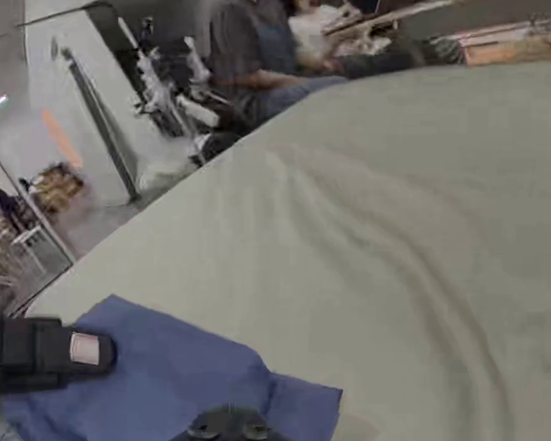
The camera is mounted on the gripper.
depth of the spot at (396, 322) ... 0.241 m
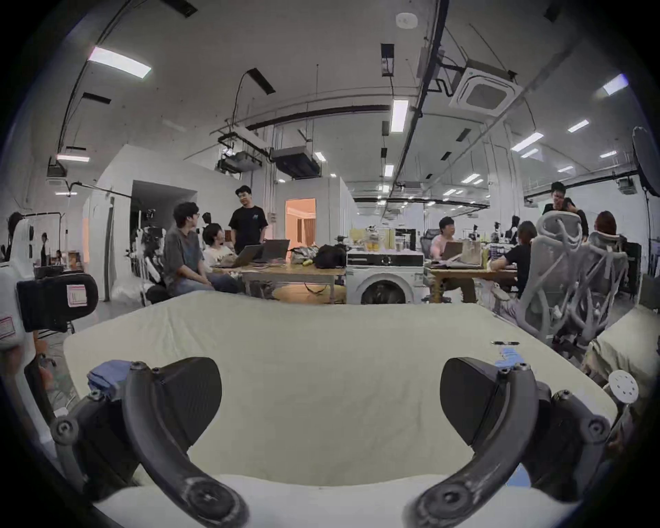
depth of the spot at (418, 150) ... 7.063 m
